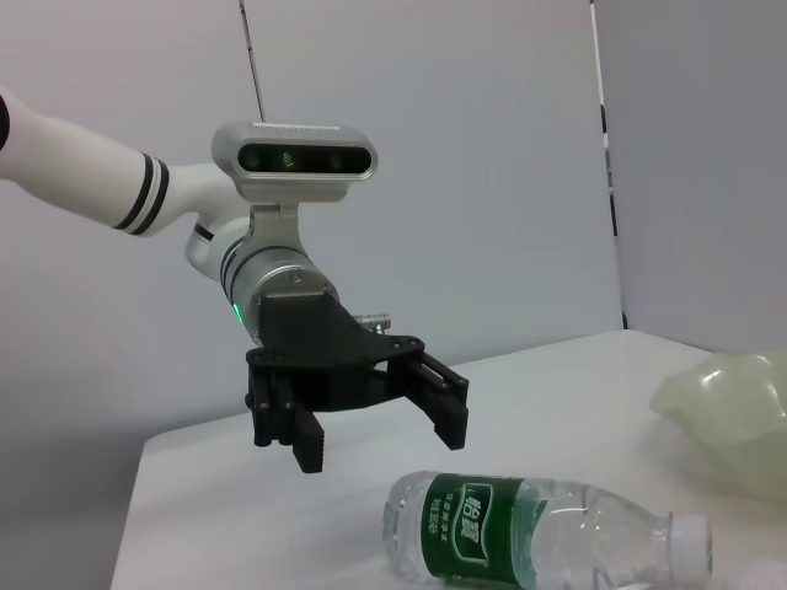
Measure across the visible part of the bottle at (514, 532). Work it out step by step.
True size: about 17.5 cm
Endpoints: (384, 524), (711, 545)
Size in the image = sqrt((711 - 384)^2 + (545 - 524)^2) = 328 px
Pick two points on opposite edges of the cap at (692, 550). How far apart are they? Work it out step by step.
True size: about 2.0 cm
Endpoints: (669, 550), (711, 550)
Size in the image = 711 - 669 = 42 px
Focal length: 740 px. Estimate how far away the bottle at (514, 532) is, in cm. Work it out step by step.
Distance from the camera = focal length * true size / size in the image = 740 * 17.5 / 328 = 39.5 cm
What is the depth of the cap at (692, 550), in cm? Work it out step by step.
Distance from the camera = focal length * true size / size in the image = 740 * 2.0 / 42 = 35.2 cm
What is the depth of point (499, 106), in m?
0.885
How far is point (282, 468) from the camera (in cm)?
66.1
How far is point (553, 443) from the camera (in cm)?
62.7
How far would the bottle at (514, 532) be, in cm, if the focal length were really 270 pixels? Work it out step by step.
Distance from the camera = focal length * true size / size in the image = 270 * 17.5 / 328 = 14.4 cm
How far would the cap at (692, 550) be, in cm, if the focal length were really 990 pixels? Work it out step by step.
Distance from the camera = focal length * true size / size in the image = 990 * 2.0 / 42 = 47.1 cm
